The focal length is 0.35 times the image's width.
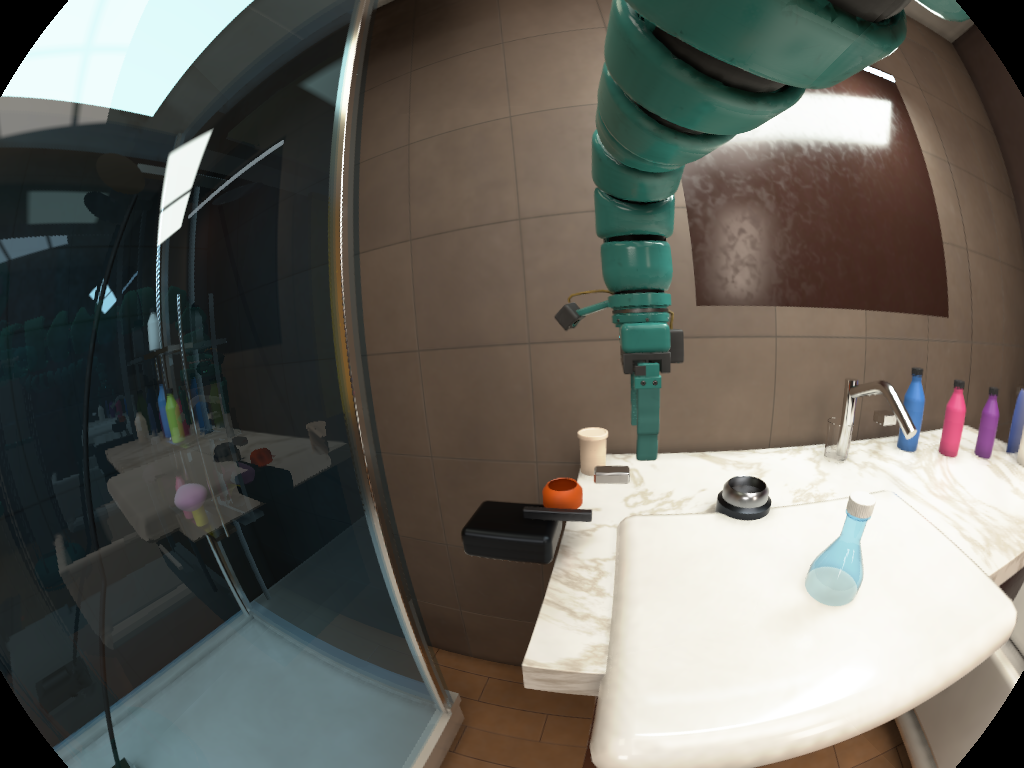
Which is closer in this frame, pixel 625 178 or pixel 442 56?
pixel 625 178

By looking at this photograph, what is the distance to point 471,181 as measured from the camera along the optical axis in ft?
2.596

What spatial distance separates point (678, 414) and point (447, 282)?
64.8 centimetres

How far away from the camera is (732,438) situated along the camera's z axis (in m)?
0.729

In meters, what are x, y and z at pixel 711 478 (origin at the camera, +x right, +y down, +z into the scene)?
(0.404, 0.191, 0.620)

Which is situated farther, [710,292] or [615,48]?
[710,292]

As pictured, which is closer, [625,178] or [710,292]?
[625,178]

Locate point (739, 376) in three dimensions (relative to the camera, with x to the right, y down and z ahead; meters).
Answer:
(0.526, -0.017, 0.702)

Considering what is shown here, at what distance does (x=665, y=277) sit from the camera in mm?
324

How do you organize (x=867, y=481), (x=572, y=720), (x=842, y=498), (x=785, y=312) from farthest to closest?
1. (x=572, y=720)
2. (x=785, y=312)
3. (x=867, y=481)
4. (x=842, y=498)

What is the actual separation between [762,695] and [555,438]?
2.342ft

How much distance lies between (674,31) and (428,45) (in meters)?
1.211

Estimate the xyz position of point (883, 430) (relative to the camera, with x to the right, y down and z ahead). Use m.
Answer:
(1.029, 0.129, 0.583)

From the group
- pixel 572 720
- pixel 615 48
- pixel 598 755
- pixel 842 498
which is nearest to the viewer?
pixel 615 48

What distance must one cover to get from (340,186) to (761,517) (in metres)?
0.892

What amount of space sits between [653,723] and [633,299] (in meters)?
0.387

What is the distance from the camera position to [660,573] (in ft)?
1.190

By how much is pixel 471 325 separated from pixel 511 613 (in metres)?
0.923

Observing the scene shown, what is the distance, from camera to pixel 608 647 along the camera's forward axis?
284mm

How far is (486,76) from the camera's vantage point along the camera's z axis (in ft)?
2.353

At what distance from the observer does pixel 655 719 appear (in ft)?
0.572

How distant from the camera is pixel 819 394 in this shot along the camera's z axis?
0.642 meters

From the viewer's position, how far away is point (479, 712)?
2.767ft
